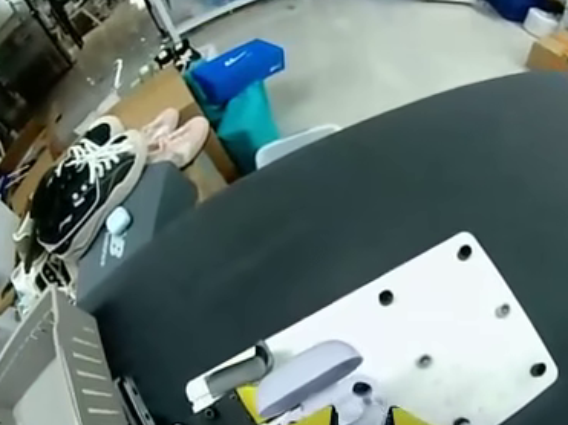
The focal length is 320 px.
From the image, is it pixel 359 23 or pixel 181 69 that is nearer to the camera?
pixel 181 69

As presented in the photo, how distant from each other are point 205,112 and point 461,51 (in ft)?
4.874

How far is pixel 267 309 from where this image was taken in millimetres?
282

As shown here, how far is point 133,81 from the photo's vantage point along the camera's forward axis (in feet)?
7.841

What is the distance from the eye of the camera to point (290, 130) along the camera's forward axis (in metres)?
1.501

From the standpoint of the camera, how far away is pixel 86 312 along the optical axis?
35.6 cm

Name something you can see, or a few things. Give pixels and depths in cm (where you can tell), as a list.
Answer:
- case (319, 376): 10.6 cm
- grey box (43, 379)

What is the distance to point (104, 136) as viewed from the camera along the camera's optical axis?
622 millimetres

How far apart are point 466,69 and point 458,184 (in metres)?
1.639

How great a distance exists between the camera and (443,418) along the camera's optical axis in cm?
18.4

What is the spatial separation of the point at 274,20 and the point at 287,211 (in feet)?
8.240

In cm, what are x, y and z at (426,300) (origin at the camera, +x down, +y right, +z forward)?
(7.0, 11.5, 23.6)

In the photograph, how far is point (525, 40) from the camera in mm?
1576

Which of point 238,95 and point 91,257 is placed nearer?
point 91,257

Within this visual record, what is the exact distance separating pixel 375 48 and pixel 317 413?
2.037 meters

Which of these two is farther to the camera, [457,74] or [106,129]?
[457,74]

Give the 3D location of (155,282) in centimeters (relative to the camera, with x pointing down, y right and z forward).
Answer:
(6.9, -14.7, 33.8)

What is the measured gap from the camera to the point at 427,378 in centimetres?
20.4
